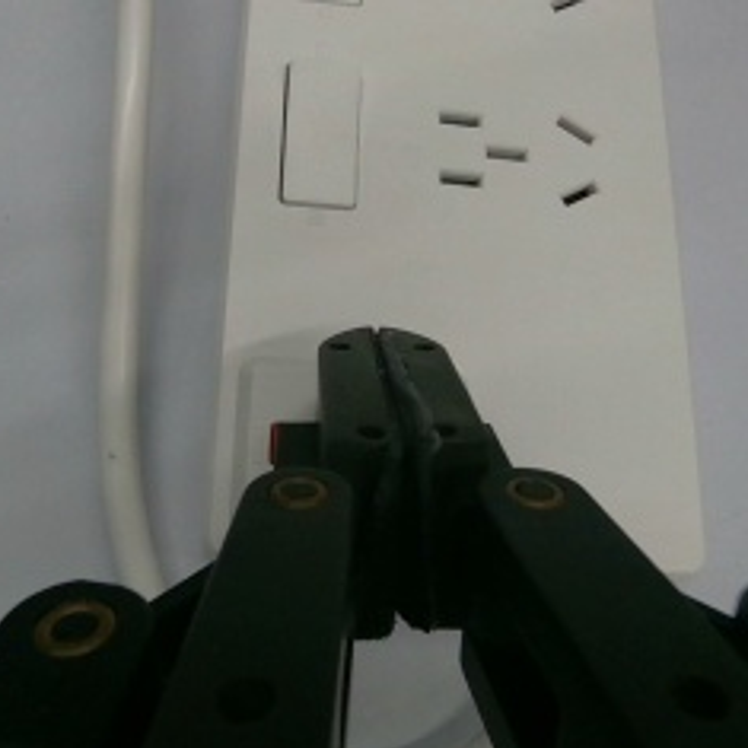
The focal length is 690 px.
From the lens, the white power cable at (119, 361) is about 12.5 cm away.
